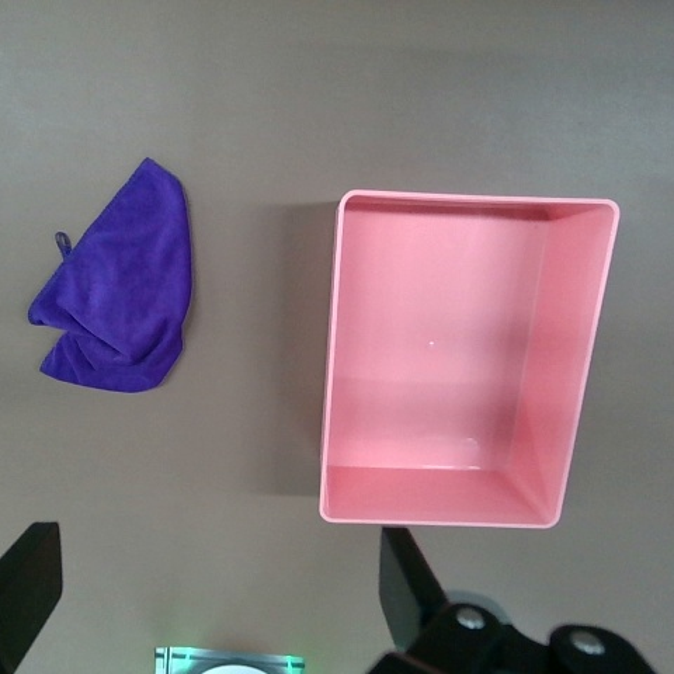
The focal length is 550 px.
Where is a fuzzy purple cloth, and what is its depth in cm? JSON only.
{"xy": [115, 294], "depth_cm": 56.9}
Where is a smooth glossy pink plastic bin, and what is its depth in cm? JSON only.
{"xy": [465, 305], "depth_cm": 57.9}
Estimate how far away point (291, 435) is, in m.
0.627
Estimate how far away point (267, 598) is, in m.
0.687
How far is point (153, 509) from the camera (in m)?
0.656
